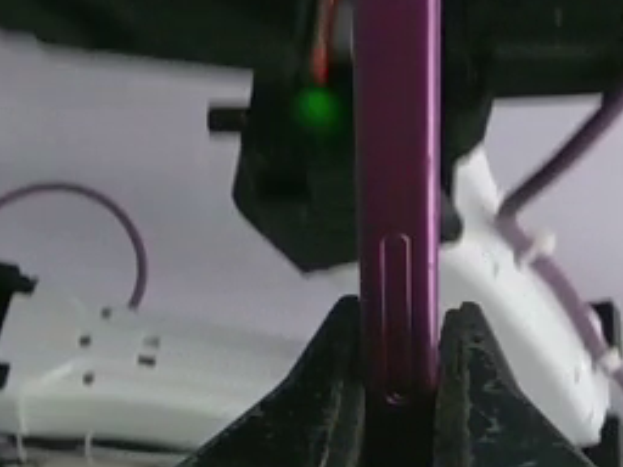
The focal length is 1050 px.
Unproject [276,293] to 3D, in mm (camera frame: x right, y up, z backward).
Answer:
(-24, -45, -828)

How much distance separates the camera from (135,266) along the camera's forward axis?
0.841m

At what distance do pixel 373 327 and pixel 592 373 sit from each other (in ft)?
1.187

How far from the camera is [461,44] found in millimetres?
276

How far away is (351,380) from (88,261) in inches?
29.76

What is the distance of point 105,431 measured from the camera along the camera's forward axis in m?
0.504

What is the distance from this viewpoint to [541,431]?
0.093 meters

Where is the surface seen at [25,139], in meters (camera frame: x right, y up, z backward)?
(-0.209, 0.071, -0.819)

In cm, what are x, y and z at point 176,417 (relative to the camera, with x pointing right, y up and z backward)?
(-6.0, -8.4, -49.9)

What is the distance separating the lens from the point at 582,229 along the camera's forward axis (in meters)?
0.820

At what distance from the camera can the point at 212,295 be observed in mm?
838

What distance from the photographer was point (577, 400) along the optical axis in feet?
1.429

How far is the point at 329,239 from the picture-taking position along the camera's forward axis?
315mm

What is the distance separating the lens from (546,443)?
90 millimetres
